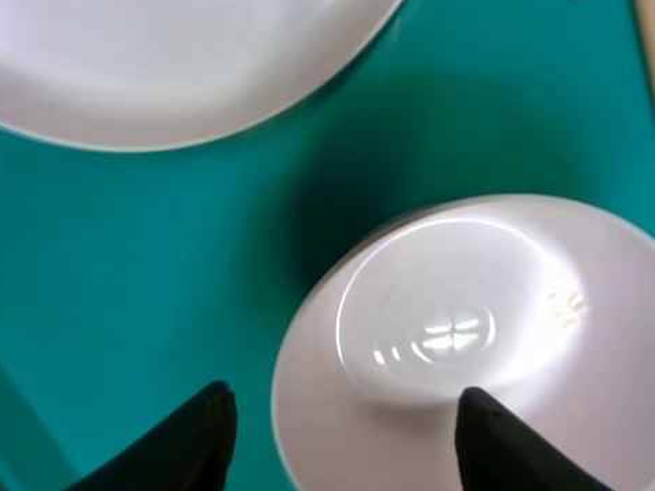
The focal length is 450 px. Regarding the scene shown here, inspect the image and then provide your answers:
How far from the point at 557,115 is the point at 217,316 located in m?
0.134

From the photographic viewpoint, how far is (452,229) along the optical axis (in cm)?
12.5

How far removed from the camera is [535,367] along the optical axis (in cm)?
13.0

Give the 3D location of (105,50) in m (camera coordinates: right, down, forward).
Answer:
(-0.064, -0.056, 0.132)

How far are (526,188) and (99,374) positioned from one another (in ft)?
0.557

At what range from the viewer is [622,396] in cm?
11.9

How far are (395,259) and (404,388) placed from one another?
42 millimetres

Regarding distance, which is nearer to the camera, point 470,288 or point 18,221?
point 470,288

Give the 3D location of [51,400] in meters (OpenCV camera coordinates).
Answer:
(-0.107, 0.061, 0.178)

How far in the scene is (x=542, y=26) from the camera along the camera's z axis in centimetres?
13.0

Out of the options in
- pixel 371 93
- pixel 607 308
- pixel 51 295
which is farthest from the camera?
pixel 51 295

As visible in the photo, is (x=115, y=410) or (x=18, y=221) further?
(x=115, y=410)

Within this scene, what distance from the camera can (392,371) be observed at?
13.8 centimetres

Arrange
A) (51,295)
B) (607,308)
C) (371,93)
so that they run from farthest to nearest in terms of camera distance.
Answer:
(51,295)
(371,93)
(607,308)

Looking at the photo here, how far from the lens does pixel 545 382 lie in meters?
0.130

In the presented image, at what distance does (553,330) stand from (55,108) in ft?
0.517

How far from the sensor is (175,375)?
17.4 cm

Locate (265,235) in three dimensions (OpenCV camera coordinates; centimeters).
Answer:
(-2.1, -0.3, 15.4)

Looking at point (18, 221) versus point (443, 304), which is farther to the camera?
point (18, 221)

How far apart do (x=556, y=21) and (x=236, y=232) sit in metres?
0.119

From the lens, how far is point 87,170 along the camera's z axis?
0.488ft

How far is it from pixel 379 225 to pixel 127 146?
0.264ft

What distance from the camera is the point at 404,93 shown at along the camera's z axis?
13.8cm
